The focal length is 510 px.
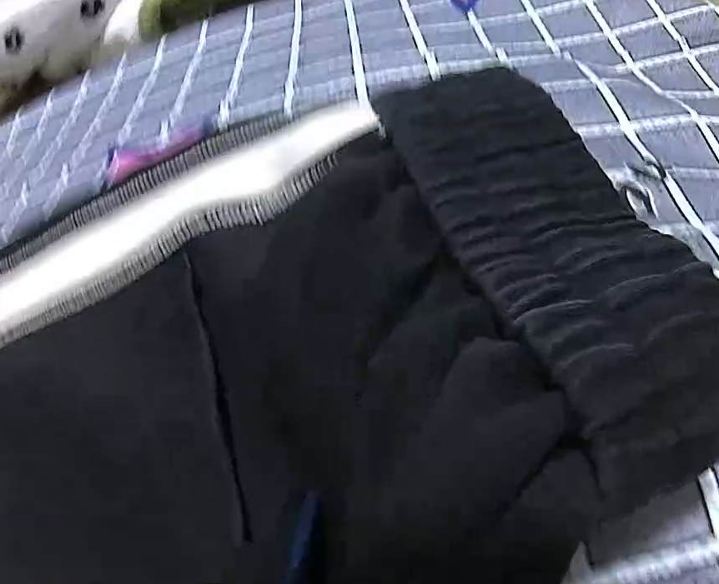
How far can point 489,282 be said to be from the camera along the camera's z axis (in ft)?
0.360

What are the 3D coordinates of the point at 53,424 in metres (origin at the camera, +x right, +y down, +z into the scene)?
(-0.105, 0.041, 0.150)

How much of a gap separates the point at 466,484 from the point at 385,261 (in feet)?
0.194

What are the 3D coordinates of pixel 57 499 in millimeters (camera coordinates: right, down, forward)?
(-98, 61, 134)

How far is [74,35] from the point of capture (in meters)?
0.427

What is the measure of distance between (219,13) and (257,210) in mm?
427

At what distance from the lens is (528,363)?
0.318 ft

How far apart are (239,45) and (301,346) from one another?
33.1 centimetres

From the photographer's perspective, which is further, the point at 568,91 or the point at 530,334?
the point at 568,91

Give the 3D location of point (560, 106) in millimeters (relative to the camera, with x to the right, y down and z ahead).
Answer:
(101, -100, 243)

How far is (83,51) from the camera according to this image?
1.477 feet

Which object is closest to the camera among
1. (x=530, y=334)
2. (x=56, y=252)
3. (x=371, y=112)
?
(x=530, y=334)

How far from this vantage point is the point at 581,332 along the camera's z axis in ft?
0.308

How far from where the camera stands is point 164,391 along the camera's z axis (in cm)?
14.4

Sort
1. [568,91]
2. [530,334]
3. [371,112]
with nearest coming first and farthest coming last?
[530,334] < [371,112] < [568,91]

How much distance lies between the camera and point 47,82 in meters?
0.495

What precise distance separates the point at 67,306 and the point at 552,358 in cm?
17.7

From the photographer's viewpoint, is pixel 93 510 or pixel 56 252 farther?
pixel 56 252

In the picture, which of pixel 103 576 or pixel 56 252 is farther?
pixel 56 252

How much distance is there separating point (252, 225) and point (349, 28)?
255 millimetres

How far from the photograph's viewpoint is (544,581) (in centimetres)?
7.3

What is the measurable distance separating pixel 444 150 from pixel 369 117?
0.040 m

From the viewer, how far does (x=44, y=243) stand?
0.684 feet
